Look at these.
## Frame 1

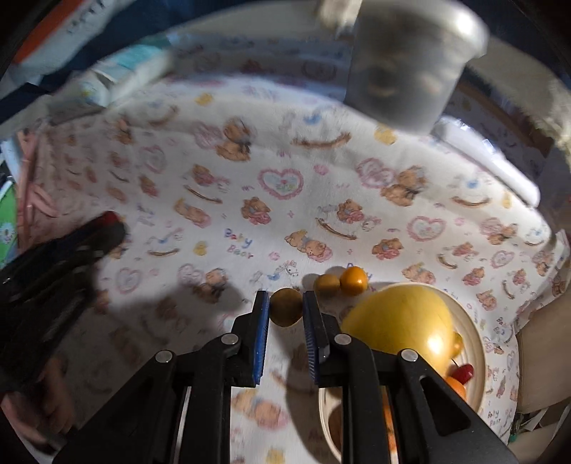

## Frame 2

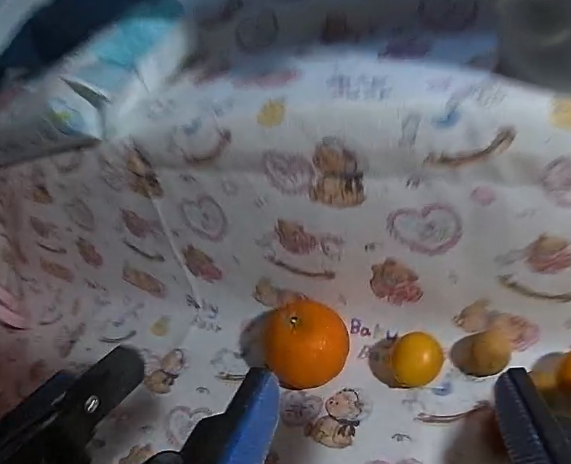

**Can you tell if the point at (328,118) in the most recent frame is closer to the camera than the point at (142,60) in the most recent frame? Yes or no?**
Yes.

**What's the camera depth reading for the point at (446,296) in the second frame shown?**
About 9.0 in.

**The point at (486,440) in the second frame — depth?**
About 7.5 in.

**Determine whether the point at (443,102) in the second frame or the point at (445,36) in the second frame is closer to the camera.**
The point at (443,102) in the second frame.

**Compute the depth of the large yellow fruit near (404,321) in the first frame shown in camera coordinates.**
About 4.1 in.

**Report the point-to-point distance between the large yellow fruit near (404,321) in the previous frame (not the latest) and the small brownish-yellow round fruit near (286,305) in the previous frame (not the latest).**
About 2.7 in.

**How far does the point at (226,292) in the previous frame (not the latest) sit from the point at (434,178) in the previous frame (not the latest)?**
About 7.9 in.

